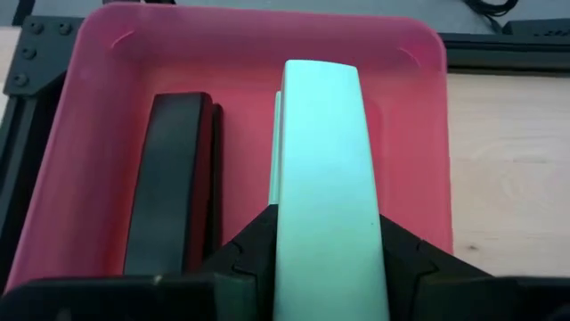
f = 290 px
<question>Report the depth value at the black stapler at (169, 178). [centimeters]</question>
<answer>~14.2 cm.</answer>
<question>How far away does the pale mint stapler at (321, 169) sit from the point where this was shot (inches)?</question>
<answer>~3.4 in.</answer>
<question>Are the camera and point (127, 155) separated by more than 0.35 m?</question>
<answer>No.</answer>
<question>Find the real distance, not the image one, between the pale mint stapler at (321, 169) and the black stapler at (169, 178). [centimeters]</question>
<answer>~8.9 cm.</answer>
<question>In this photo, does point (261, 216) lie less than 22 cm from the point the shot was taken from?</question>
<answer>Yes.</answer>
